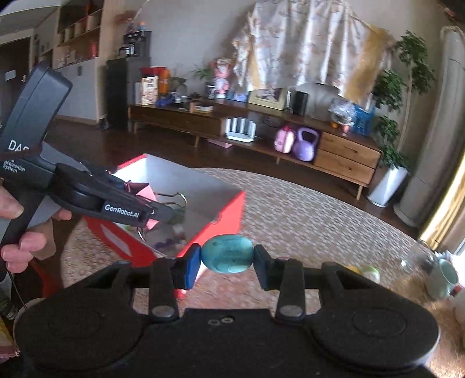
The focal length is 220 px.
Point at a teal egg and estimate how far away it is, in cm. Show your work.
Pixel: (225, 253)
Edges: (227, 234), (227, 273)
Size in pixels = 273 - 234 = 39 px
Actual size: about 2.5 cm
Depth = focal length * actual size / size in pixels = 220 * 2.5 / 39 = 14.1 cm
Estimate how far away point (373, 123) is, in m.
1.506
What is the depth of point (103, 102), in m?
2.413
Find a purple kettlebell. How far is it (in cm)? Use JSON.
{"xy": [304, 150], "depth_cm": 163.0}
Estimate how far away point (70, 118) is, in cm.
273.4
